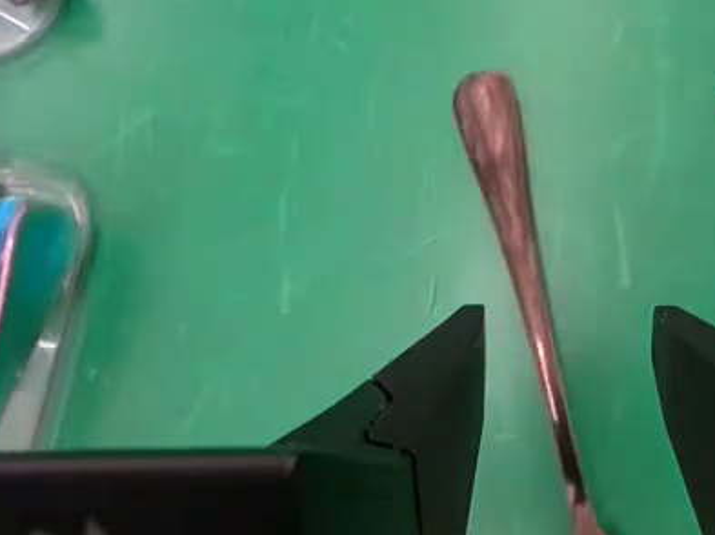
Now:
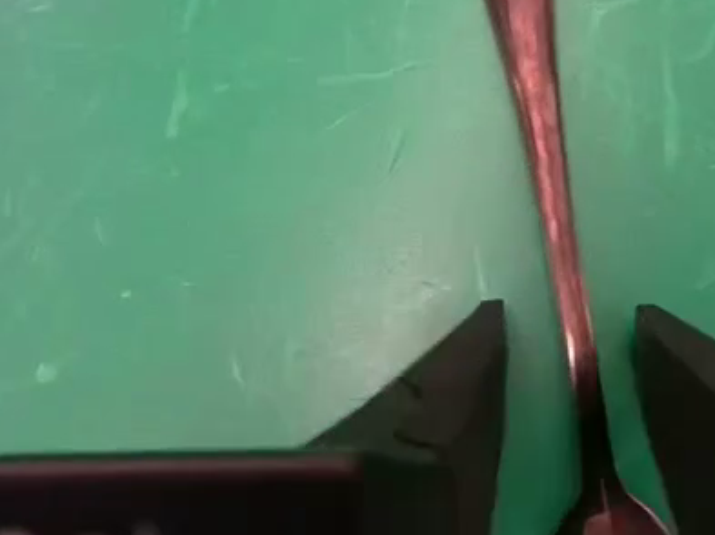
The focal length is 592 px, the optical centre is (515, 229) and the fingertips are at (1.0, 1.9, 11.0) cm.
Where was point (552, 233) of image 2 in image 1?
[540, 353]
